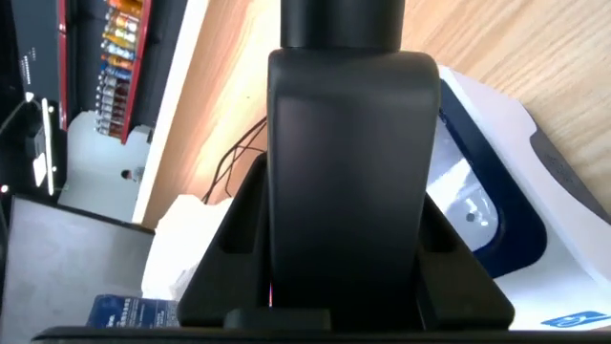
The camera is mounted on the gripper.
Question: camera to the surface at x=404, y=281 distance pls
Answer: 7.7 centimetres

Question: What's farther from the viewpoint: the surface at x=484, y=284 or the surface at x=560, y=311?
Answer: The surface at x=560, y=311

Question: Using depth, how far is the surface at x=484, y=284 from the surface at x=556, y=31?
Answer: 17.3 centimetres

